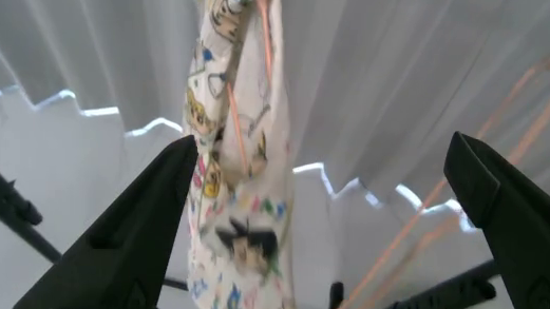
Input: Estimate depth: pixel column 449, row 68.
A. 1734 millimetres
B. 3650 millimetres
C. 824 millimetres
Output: C. 824 millimetres
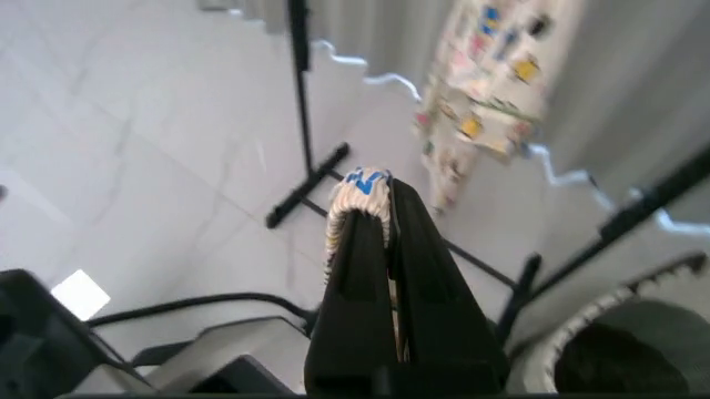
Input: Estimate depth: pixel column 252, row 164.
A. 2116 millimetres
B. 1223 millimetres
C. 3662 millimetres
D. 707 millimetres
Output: B. 1223 millimetres
